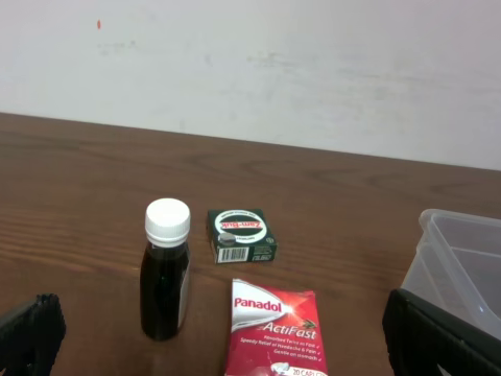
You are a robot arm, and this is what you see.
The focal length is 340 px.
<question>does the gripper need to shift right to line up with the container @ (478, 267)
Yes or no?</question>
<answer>Yes.</answer>
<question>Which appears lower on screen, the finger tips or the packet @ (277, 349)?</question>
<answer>The packet @ (277, 349).</answer>
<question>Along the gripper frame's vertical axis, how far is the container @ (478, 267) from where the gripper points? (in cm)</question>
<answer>13 down</answer>
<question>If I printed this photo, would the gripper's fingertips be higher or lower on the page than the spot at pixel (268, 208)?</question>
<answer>Lower.</answer>
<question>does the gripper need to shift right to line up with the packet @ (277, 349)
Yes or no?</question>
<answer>Yes.</answer>
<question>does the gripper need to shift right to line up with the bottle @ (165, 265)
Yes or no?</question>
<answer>No.</answer>
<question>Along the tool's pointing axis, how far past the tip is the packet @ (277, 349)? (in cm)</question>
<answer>9</answer>
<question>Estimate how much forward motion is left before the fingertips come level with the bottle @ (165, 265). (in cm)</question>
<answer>11</answer>
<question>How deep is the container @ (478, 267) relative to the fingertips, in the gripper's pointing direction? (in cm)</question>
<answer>18</answer>
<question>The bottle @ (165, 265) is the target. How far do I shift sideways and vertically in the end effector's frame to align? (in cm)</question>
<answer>3 left; 8 down</answer>
